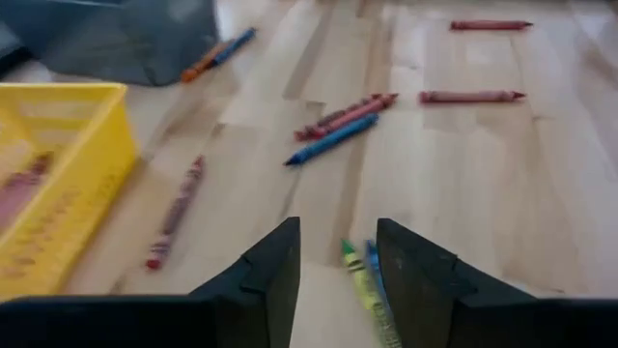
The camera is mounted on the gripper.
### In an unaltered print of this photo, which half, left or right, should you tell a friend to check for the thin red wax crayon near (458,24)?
right

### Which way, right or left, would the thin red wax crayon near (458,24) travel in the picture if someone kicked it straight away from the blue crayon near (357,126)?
right

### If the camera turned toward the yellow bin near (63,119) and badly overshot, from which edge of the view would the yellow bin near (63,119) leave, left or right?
right

